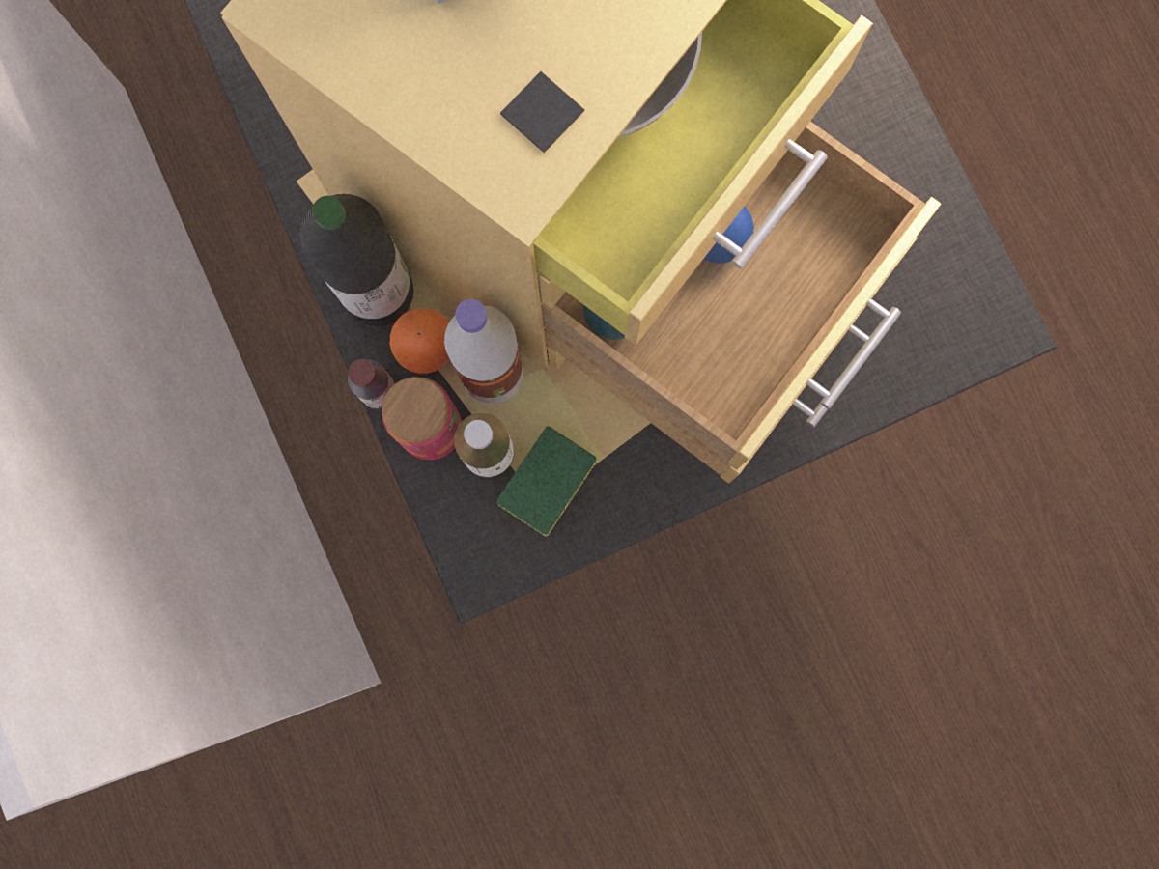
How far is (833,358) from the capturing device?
151.7 centimetres

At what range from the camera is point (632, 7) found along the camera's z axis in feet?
3.372

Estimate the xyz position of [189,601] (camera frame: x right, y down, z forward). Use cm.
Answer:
(-44.5, 19.0, 142.4)

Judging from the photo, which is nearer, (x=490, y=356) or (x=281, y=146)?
(x=490, y=356)

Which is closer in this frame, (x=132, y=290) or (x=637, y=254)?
(x=637, y=254)

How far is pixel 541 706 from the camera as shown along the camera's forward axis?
2368mm

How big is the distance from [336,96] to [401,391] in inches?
16.34

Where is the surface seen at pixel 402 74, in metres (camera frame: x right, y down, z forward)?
(-0.145, -0.294, 1.019)

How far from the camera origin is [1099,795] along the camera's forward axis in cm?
234.6

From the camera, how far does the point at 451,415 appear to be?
137.8 cm

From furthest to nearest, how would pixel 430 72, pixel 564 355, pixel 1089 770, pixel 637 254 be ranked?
pixel 1089 770
pixel 564 355
pixel 637 254
pixel 430 72

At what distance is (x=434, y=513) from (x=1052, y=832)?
150.5cm

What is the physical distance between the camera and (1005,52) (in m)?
2.554

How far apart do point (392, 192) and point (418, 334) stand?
281 millimetres

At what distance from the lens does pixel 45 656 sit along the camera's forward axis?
0.989m

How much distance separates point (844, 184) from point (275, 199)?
69.7 cm

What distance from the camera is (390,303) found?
1.448m
